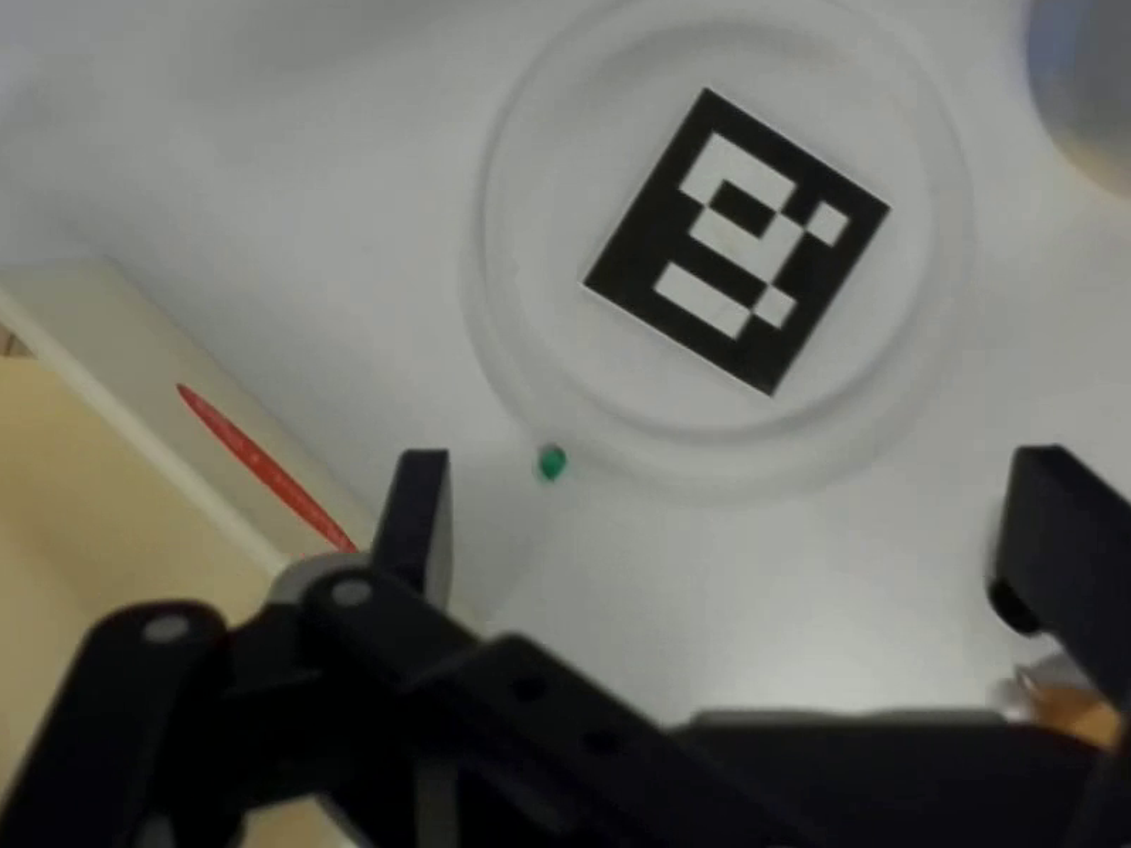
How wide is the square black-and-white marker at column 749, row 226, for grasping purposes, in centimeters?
5.6
